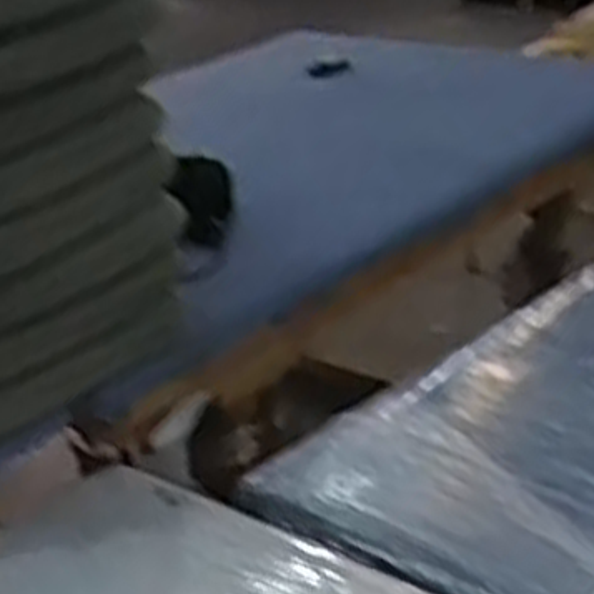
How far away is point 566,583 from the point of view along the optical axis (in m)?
1.355

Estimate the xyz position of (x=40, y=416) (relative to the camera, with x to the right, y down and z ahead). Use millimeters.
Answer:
(-314, 146, 1524)

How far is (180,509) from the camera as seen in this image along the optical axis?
59.49 inches

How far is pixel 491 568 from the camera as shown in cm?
137.9

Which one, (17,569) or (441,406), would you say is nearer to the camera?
(17,569)

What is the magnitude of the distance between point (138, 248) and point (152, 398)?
20.5 cm

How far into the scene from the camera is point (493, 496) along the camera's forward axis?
1494mm

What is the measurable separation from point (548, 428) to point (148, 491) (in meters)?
0.522

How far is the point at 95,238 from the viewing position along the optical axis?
5.035 feet

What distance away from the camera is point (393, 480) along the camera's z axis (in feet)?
4.987

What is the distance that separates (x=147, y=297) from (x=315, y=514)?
0.363 m

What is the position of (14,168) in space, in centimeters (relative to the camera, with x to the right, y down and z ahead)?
(-32.0, -14.5, 142.8)

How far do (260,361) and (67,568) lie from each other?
596mm

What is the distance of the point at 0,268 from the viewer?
4.788 ft

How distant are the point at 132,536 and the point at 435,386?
557mm

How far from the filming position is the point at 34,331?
1.494 meters

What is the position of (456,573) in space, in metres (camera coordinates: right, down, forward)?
(0.175, 0.302, 1.375)

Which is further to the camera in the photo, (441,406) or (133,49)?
(441,406)

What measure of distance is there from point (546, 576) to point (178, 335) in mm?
608

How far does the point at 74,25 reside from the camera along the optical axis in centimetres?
142.7
